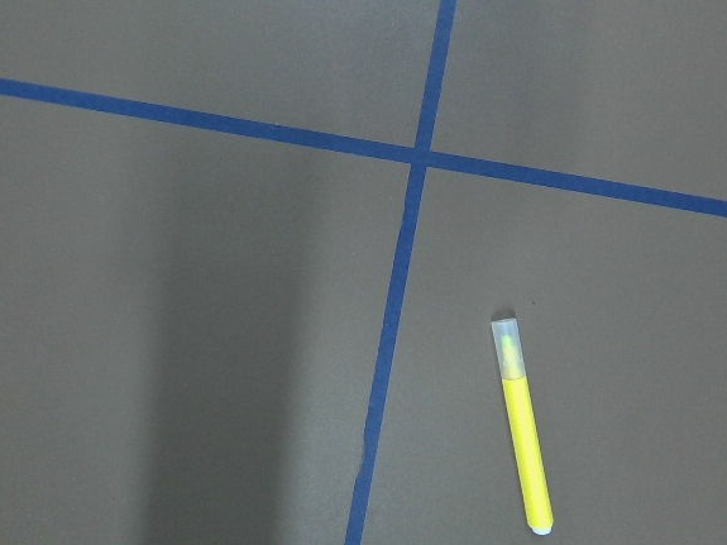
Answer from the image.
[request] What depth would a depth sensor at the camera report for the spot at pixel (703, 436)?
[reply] Looks like 0.369 m.
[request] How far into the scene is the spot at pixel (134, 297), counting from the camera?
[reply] It's roughly 0.368 m from the lens.
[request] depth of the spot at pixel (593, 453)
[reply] Somewhere near 0.370 m.
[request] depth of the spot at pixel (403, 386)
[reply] About 0.369 m from the camera.
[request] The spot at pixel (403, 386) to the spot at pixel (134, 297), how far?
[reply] Estimated: 0.178 m.
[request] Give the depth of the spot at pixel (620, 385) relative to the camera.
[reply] Roughly 0.368 m from the viewpoint.
